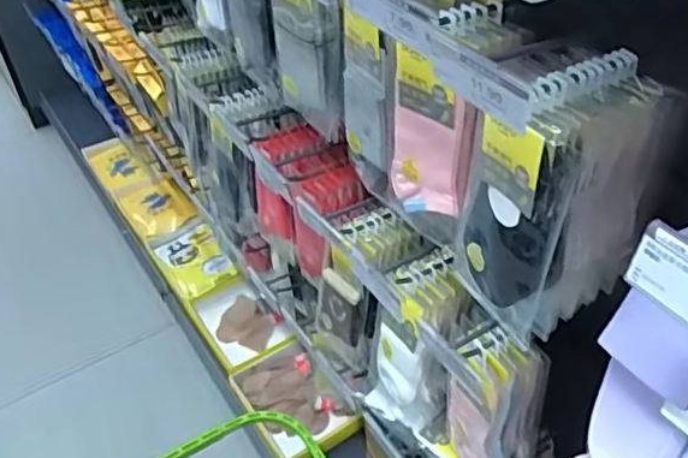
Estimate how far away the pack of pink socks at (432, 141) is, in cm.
66.0
